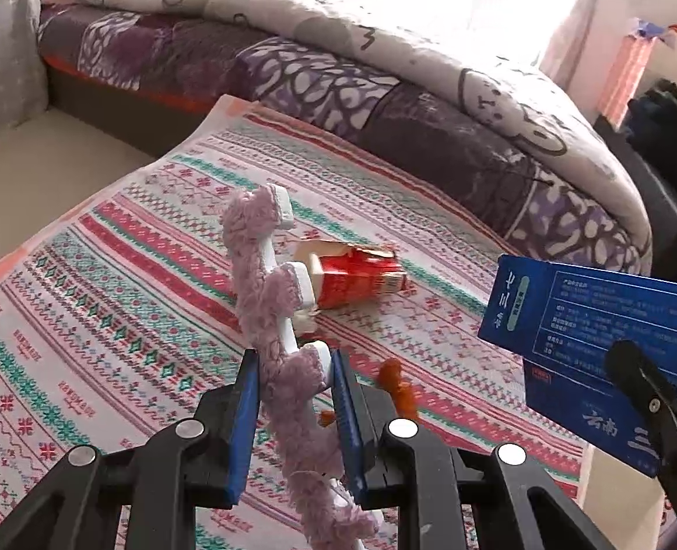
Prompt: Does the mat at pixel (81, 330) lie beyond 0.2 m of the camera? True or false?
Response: True.

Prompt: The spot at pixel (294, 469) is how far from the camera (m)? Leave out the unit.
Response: 0.111

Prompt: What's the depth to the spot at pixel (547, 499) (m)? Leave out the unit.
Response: 0.055

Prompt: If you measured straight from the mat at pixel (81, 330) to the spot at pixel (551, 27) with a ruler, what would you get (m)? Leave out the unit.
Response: 2.643

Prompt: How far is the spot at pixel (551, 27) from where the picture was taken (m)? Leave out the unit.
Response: 1.574

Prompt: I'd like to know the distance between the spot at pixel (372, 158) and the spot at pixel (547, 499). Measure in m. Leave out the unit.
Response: 0.510

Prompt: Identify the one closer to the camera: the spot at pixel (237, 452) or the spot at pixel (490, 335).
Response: spot at pixel (237, 452)

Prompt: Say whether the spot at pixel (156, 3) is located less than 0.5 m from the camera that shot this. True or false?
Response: False.

